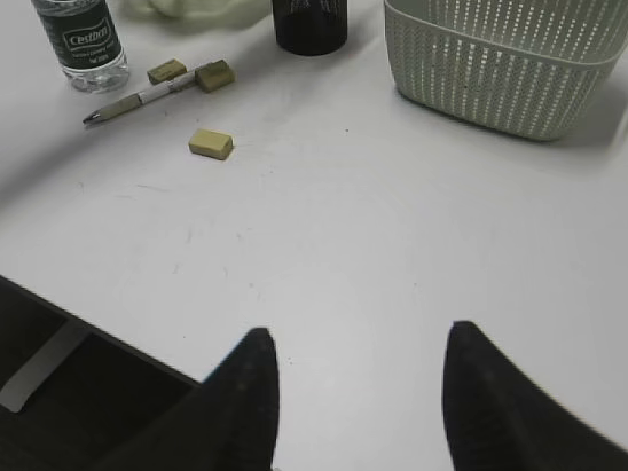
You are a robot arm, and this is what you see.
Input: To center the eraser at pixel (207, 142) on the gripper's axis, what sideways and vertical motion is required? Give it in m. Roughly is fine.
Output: 0.13 meters left, then 0.04 meters down.
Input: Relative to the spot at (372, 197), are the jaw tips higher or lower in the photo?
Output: Lower.
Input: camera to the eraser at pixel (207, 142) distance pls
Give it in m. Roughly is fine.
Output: About 0.49 meters.
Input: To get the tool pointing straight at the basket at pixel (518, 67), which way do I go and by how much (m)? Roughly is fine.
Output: 0.13 meters right, then 0.02 meters up.
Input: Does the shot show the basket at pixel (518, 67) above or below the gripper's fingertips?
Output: Above.
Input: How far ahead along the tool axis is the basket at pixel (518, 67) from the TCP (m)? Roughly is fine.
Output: About 0.37 meters.
